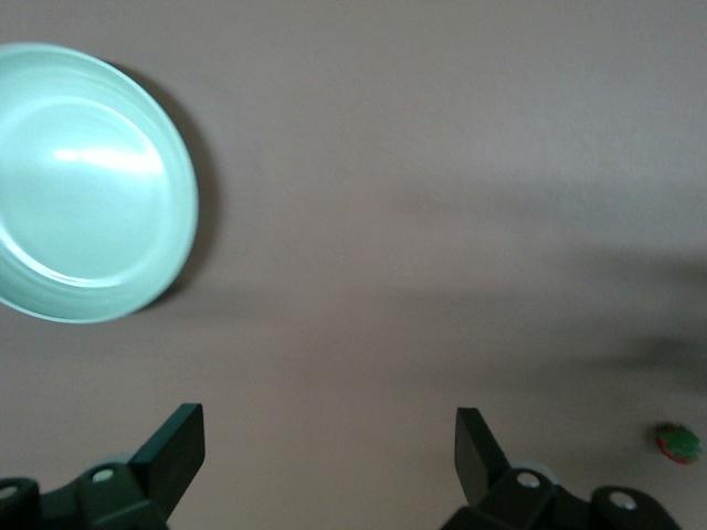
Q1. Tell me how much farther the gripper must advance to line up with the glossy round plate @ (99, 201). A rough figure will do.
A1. Roughly 18 centimetres.

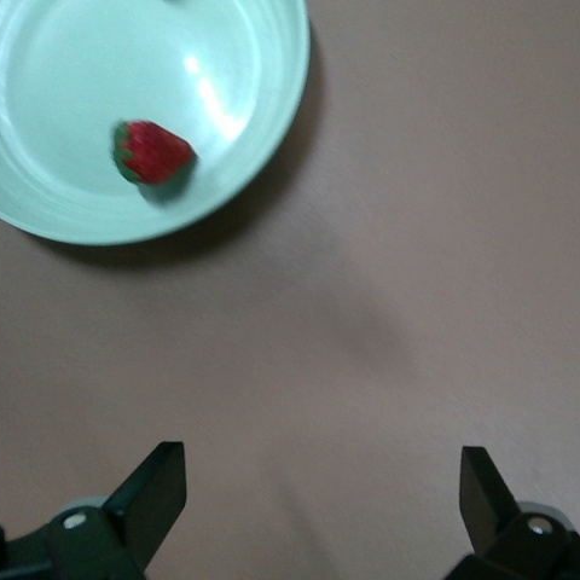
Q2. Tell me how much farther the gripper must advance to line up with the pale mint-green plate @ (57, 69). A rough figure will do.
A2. Roughly 10 centimetres.

